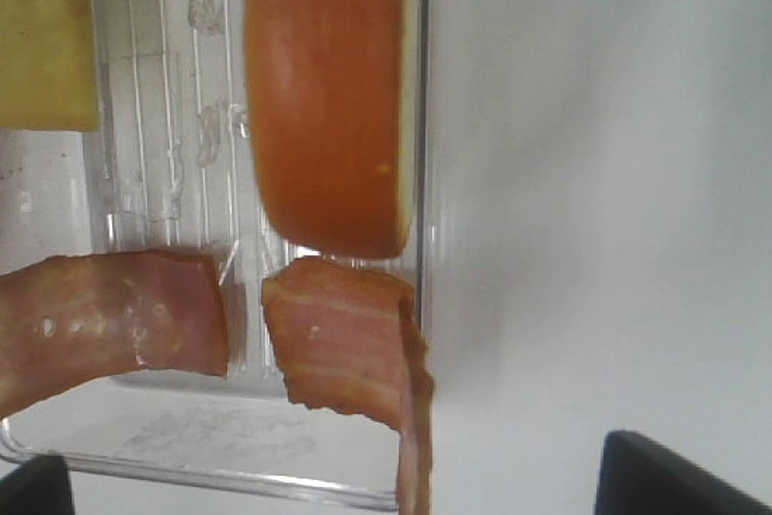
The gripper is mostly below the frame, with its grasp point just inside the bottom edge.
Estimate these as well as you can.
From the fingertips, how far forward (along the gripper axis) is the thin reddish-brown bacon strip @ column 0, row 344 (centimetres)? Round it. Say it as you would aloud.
nine centimetres

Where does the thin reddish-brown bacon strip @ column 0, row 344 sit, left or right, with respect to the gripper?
left

